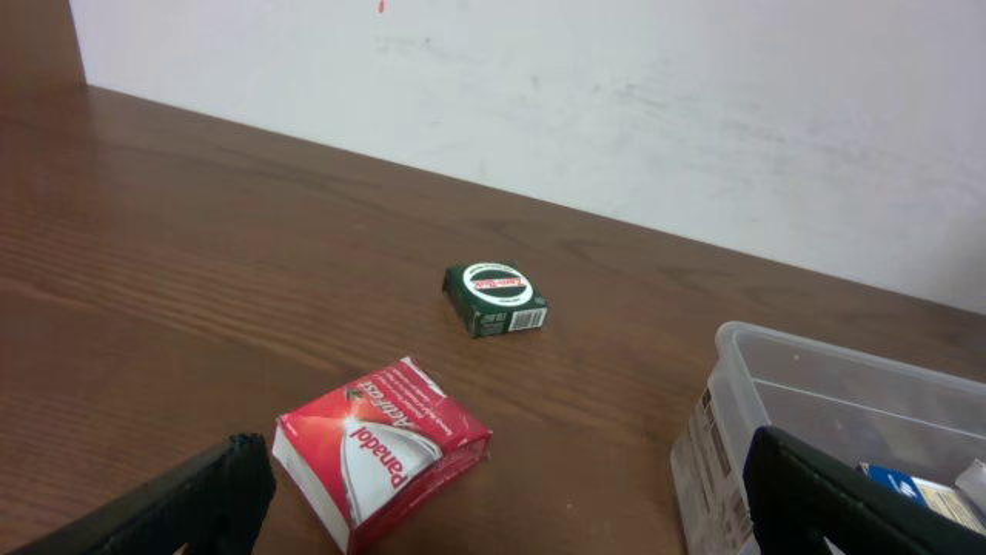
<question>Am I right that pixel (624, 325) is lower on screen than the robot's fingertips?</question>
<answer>No.</answer>
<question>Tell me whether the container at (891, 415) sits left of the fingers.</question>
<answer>No</answer>
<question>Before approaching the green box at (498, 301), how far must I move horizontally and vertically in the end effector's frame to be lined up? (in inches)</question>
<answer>You'd move 0.1in right and 4.3in down.</answer>
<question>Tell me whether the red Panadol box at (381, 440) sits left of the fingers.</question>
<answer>Yes</answer>
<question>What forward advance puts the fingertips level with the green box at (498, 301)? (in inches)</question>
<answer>10.2in along the approach axis.</answer>
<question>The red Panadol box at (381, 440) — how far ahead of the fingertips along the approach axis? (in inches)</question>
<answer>Roughly 4.4in ahead of the tips.</answer>
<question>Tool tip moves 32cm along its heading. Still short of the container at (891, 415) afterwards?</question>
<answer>No</answer>
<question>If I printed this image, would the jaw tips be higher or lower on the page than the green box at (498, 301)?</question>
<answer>In the image, the jaw tips appear lower than the green box at (498, 301).</answer>
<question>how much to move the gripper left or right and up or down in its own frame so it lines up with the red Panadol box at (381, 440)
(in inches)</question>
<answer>Go 2.2in left and 4.1in down.</answer>
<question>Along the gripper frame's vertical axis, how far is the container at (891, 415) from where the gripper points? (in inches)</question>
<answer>Shift 5.2in down.</answer>
